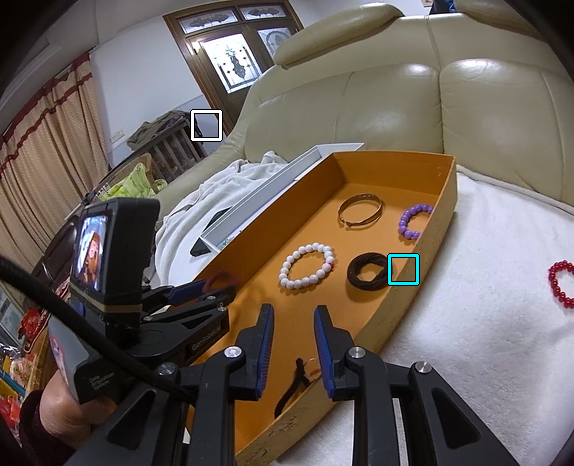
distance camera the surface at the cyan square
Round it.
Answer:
13 cm
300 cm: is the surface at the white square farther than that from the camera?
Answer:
no
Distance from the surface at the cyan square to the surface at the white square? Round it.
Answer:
289 cm
